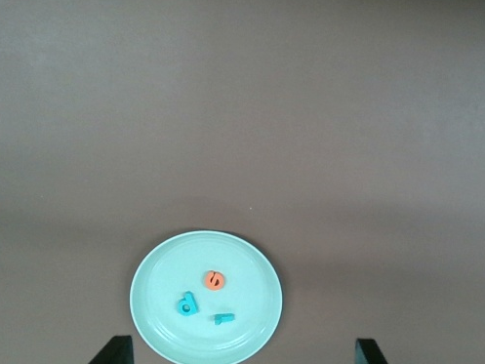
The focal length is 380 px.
**Question:** The gripper tips — how far from the blue plate located at (x=199, y=327)? Report lengths in centimetres. Reply in plain English.
**Answer:** Measured from the fingertips, the blue plate located at (x=199, y=327) is 38.6 centimeters away.

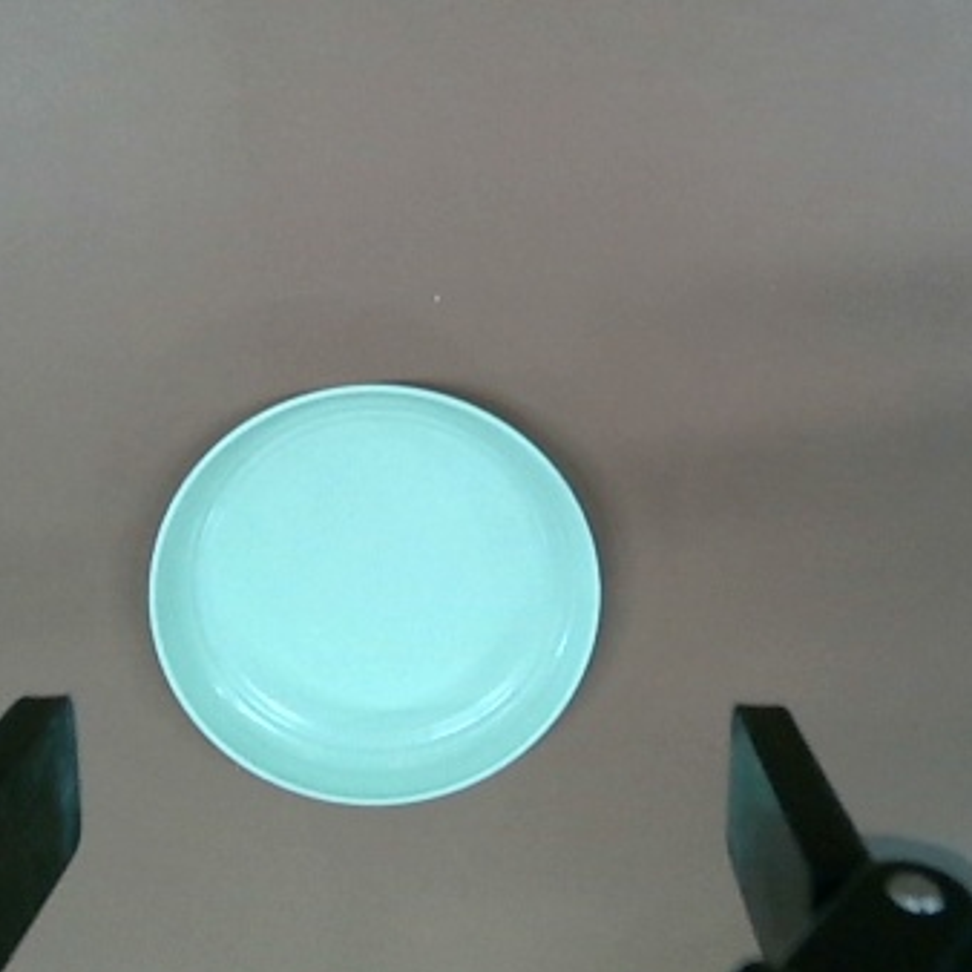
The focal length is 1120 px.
**Question:** The gripper tips — how far from the blue plate located at (x=375, y=579)? Report lengths in centimetres. Reply in plain English.
**Answer:** Measured from the fingertips, the blue plate located at (x=375, y=579) is 35.2 centimeters away.

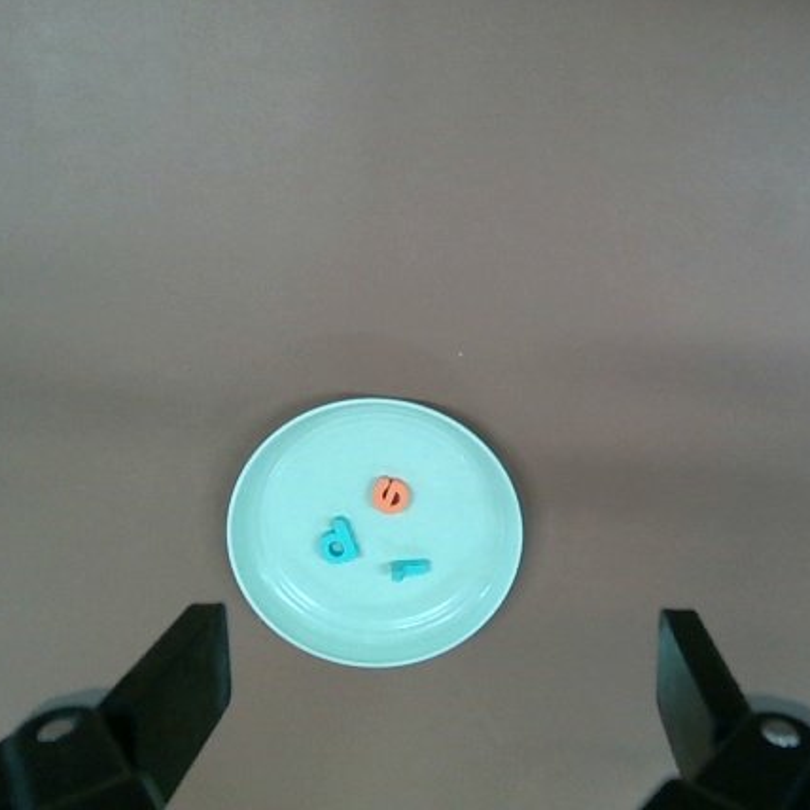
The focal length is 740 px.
**Question:** The gripper tips — how far from the round pale green plate located at (x=311, y=477)? Report lengths in centimetres. Reply in plain English.
**Answer:** Measured from the fingertips, the round pale green plate located at (x=311, y=477) is 35.8 centimeters away.

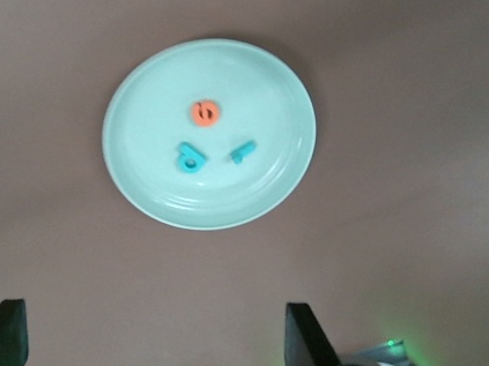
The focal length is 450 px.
**Question:** The gripper tips — how far from the blue plate located at (x=214, y=177)? Report lengths in centimetres. Reply in plain English.
**Answer:** Measured from the fingertips, the blue plate located at (x=214, y=177) is 30.0 centimeters away.

